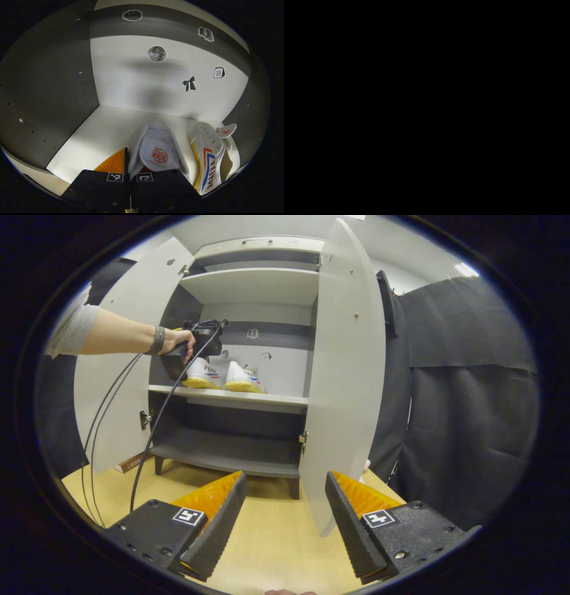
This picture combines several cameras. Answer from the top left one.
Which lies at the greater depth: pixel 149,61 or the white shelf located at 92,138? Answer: Pixel 149,61 is further.
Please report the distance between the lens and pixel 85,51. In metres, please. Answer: 0.167 metres or so.
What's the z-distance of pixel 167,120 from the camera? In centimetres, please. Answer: That's 28.3 centimetres.
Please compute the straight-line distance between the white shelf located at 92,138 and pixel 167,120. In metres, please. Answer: I'd say 0.217 metres.
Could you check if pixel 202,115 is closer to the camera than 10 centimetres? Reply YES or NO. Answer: NO
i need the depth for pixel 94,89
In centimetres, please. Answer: Maybe 26.7 centimetres.
